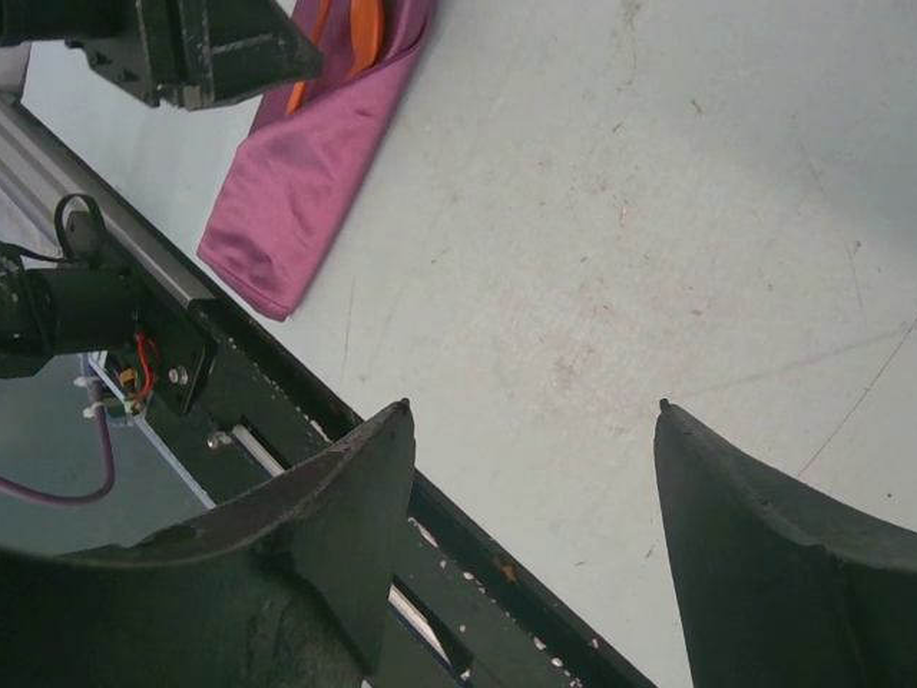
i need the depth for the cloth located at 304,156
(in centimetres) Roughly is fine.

~35 centimeters

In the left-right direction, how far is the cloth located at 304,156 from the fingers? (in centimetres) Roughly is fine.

13 centimeters to the left

